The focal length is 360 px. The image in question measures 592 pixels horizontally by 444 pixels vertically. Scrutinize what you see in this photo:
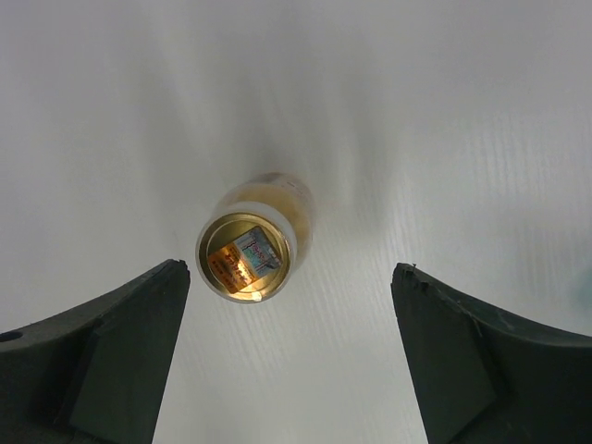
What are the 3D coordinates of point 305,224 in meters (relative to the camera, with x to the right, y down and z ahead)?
(0.004, 0.000, 0.178)

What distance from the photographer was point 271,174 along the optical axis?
0.745 ft

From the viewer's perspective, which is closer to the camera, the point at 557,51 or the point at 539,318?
the point at 557,51

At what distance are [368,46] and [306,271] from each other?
0.464 ft

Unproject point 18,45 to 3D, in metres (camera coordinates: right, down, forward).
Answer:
(-0.174, -0.111, 0.225)

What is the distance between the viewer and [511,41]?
0.20 metres

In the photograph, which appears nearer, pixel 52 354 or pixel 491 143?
pixel 52 354

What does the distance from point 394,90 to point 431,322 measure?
0.15 metres

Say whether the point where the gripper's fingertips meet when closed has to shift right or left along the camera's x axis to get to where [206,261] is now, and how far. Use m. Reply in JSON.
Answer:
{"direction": "left", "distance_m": 0.033}

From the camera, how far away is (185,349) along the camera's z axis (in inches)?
10.35

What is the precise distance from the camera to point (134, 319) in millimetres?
98

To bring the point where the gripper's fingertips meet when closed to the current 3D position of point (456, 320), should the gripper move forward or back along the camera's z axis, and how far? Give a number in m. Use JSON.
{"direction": "back", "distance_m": 0.059}

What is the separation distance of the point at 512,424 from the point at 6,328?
1.097ft

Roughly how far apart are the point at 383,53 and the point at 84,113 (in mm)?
189

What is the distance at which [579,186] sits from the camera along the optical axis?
21.4 centimetres

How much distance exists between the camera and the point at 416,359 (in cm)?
11.9

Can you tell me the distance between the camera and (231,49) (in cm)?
21.4

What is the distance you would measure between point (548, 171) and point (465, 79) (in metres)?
0.07

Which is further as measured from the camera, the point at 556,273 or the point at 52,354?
the point at 556,273

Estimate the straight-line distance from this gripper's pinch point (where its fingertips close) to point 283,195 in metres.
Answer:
0.03

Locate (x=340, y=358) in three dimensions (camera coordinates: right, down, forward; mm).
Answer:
(31, 94, 253)

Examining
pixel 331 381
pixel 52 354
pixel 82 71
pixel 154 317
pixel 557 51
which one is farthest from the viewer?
pixel 331 381

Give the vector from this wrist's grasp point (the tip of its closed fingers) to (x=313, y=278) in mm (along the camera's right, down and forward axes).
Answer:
(14, 18, 92)

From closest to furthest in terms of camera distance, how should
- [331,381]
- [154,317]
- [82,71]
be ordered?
1. [154,317]
2. [82,71]
3. [331,381]

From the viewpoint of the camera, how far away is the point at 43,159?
24.0 cm

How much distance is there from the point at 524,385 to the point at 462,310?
0.092ft

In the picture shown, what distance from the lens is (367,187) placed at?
0.23m
